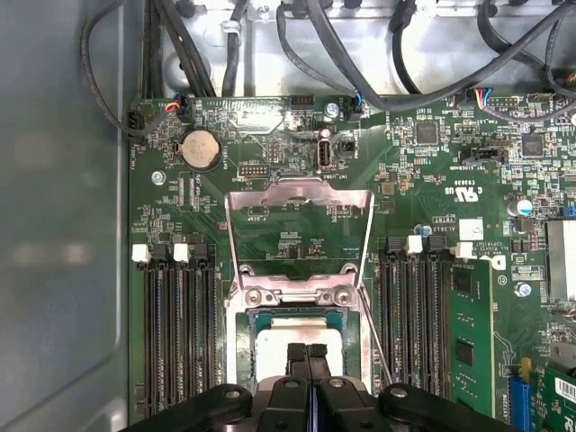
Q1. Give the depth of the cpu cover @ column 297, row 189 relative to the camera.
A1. Around 18.8 centimetres.

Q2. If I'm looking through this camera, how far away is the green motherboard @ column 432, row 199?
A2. It's about 19.2 centimetres away.

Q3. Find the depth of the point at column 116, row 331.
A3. Around 18.1 centimetres.

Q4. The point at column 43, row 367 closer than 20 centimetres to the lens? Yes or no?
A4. Yes.

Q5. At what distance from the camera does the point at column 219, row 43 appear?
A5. It's 21.5 centimetres away.

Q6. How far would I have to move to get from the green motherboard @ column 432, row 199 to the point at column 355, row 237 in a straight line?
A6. Just about 4.7 centimetres.

